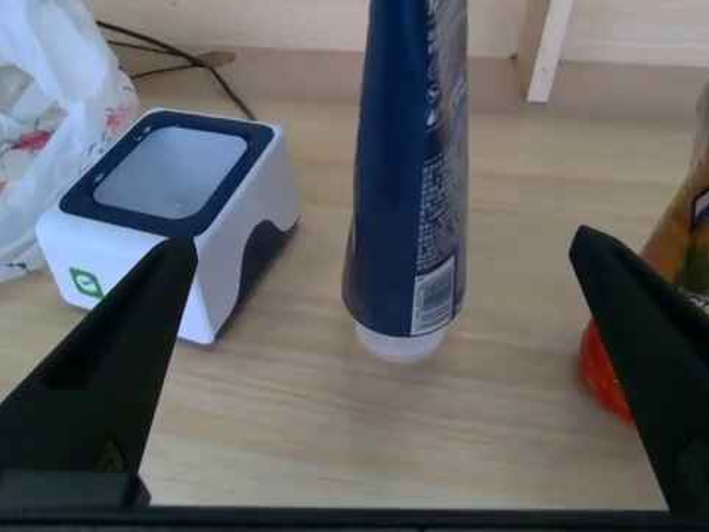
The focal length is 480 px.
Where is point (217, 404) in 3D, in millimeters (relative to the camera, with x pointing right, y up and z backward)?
(-66, -67, -236)

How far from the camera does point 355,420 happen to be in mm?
229

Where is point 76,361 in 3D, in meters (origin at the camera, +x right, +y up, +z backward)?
(-0.048, -0.016, -0.083)

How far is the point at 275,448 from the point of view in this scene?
8.69 inches

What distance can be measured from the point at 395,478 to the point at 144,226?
0.540ft

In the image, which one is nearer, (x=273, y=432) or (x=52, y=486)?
(x=52, y=486)

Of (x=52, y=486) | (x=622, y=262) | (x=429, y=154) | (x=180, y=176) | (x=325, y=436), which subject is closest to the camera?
(x=52, y=486)

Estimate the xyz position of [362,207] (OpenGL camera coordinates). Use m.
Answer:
(0.003, 0.021, -0.178)

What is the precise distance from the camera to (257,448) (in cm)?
22.1

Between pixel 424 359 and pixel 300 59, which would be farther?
pixel 300 59

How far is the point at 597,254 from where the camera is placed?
4.35 inches

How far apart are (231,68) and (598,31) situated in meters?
0.370

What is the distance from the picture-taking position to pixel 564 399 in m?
0.235

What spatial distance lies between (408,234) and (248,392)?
121 millimetres

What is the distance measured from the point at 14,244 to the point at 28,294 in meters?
0.033

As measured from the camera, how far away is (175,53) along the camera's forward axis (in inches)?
22.14

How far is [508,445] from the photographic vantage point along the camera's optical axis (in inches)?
8.65

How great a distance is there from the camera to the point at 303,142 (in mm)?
409

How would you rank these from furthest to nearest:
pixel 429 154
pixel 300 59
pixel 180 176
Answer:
1. pixel 300 59
2. pixel 180 176
3. pixel 429 154

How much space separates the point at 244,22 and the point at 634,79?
405 millimetres

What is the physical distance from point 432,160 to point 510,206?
205 millimetres

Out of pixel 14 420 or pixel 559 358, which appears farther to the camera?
pixel 559 358

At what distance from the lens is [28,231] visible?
11.79 inches
